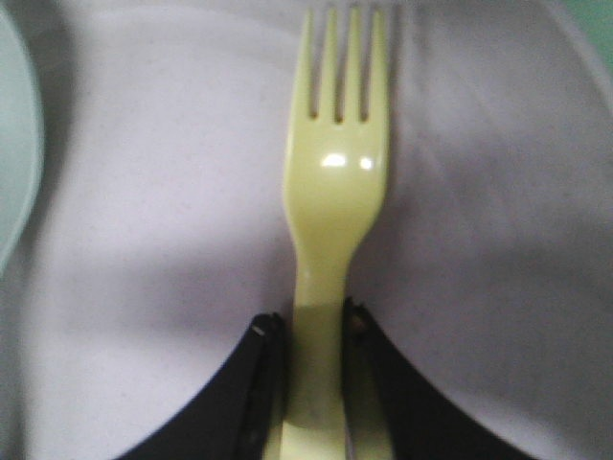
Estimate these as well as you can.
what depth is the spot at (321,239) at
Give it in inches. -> 4.3 inches
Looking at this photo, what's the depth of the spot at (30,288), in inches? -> 5.1 inches
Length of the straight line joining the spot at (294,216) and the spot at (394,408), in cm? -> 5.1 centimetres
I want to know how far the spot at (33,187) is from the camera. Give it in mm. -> 116 millimetres
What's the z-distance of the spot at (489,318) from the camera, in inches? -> 4.6 inches
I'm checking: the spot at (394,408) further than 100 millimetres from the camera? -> Nope
